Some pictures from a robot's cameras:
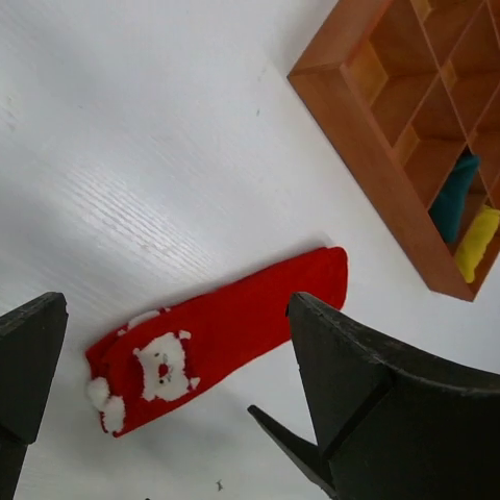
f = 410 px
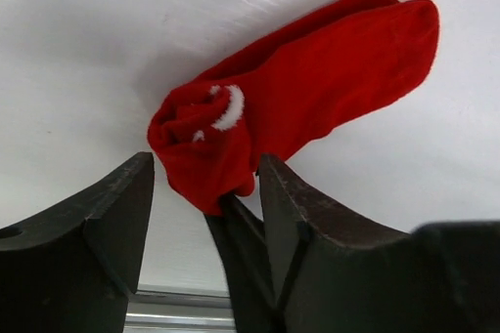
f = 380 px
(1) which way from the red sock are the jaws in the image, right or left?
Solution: Left
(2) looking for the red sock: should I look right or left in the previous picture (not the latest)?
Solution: Left
